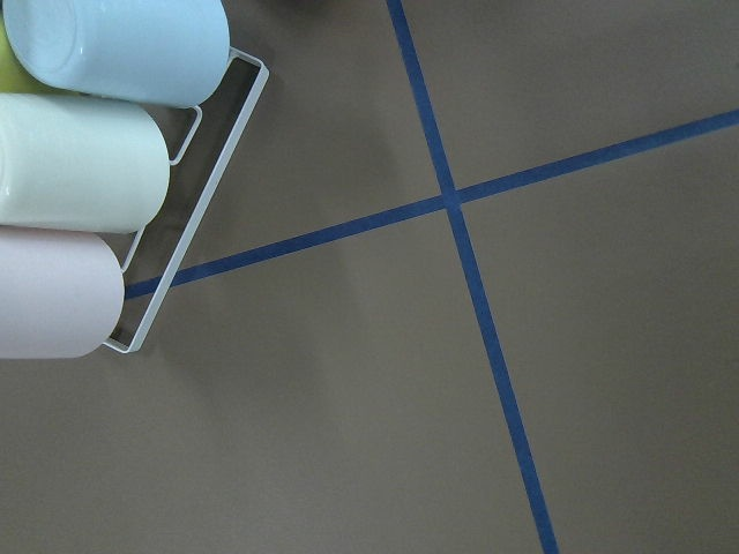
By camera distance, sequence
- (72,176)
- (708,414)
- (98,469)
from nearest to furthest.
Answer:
(72,176), (708,414), (98,469)

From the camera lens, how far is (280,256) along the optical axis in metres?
0.375

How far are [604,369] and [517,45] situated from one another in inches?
8.81

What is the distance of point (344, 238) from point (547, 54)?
0.184 meters

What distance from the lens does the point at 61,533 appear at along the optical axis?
384mm

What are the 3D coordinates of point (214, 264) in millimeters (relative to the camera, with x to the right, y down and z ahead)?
(-110, -11, 379)

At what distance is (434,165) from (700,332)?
204 millimetres

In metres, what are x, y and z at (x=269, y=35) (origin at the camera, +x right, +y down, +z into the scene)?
(-0.071, -0.174, 0.380)

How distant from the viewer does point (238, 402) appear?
37.5 cm

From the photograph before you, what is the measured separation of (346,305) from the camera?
0.369 metres

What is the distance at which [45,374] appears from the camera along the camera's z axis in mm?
389

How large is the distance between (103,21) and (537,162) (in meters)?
0.263

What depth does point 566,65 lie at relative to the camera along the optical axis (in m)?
0.359

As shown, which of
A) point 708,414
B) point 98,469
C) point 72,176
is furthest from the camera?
point 98,469

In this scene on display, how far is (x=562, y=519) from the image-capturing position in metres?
0.351

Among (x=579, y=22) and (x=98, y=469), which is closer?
(x=579, y=22)

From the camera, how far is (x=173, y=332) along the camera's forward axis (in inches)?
14.99

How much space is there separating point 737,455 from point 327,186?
0.320 meters

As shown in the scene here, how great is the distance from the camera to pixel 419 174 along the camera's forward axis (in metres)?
0.367

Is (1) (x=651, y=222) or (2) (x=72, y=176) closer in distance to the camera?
(2) (x=72, y=176)

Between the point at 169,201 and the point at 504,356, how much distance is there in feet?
0.841

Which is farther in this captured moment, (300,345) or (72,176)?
(300,345)

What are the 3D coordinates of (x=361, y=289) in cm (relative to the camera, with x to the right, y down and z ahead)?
(-0.6, 0.6, 36.8)
